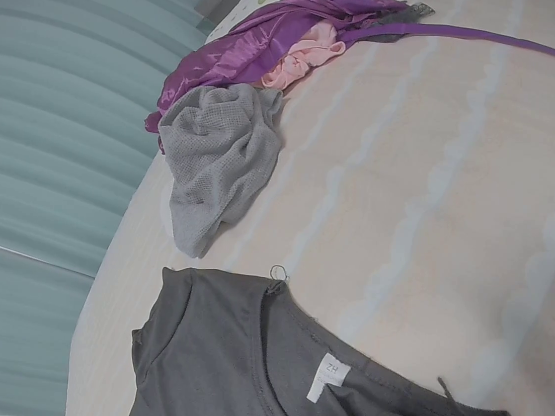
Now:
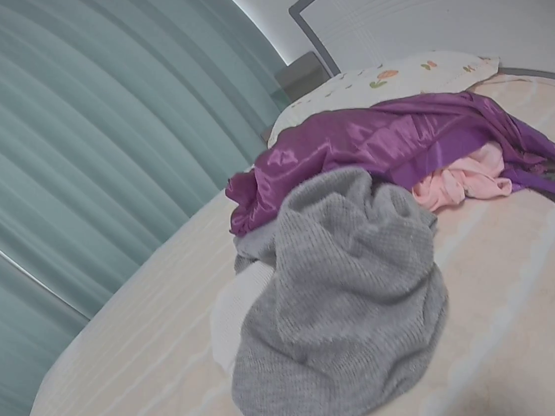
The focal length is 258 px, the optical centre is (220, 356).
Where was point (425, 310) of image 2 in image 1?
[245, 146]
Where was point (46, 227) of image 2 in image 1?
[34, 211]
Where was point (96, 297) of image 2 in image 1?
[96, 257]
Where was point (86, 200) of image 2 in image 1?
[61, 175]
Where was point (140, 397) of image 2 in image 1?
[137, 289]
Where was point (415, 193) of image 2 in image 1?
[265, 81]
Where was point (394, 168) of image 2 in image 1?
[241, 72]
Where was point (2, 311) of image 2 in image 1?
[19, 297]
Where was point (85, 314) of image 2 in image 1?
[90, 275]
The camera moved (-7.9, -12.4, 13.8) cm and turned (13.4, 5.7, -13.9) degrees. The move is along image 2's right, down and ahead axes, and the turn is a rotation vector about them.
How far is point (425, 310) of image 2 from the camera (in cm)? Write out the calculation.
Same point in image 1: (245, 146)
Lens distortion: too large to triangulate
Estimated depth ≈ 13.6 cm
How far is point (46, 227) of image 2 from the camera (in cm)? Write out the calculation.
Same point in image 1: (34, 211)
Lens distortion: too large to triangulate
Estimated depth ≈ 104.3 cm
